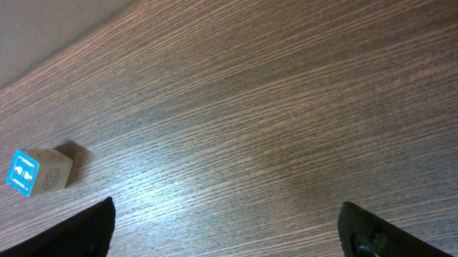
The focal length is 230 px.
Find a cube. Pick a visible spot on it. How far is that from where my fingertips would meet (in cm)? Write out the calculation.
Where the fingertips would meet: at (226, 212), depth ~ 9.5 cm
Cube: at (40, 168), depth ~ 17.7 cm
Forward = object depth - fingertip depth = 17.7 - 9.5 = 8.2 cm
Right of the fingertips ~ -14.4 cm
Down from the fingertips ~ -0.3 cm
Total distance = sqrt(forward**2 + right**2 + down**2) = sqrt(8.2**2 + (-14.4)**2 + (-0.3)**2) = 16.6 cm
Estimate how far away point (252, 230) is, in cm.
15.9
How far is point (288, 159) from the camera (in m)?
0.156
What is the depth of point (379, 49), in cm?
14.5
